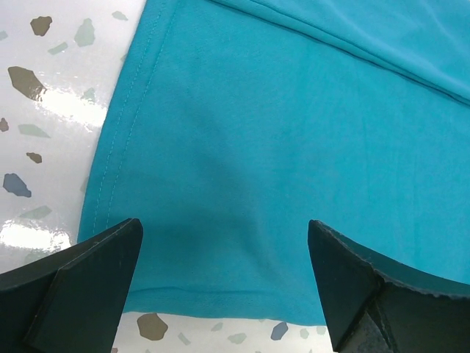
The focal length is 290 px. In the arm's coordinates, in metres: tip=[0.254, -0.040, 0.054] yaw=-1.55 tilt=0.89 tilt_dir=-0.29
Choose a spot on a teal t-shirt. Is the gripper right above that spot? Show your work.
Teal t-shirt: at (279, 132)
Going straight down, the gripper lands at: (202, 215)
Error right in the image ≈ 0.058 m
Error up in the image ≈ 0.058 m
Image right, in the arm's axes = (cos(yaw), sin(yaw)) = (cos(-1.55), sin(-1.55)) = (0.021, -1.000)
Image up, in the arm's axes = (-sin(yaw), cos(yaw)) = (1.000, 0.021)
Move = error right × image right + error up × image up = 0.058 × (0.021, -1.000) + 0.058 × (1.000, 0.021) = (0.059, -0.057) m
New position = tip + move = (0.254, -0.040) + (0.059, -0.057) = (0.313, -0.097) m
Distance to move = √(0.059² + (-0.057)²) = 0.082 m
Lined up (within 0.02 m)? 0.082 ≥ 0.02, so no
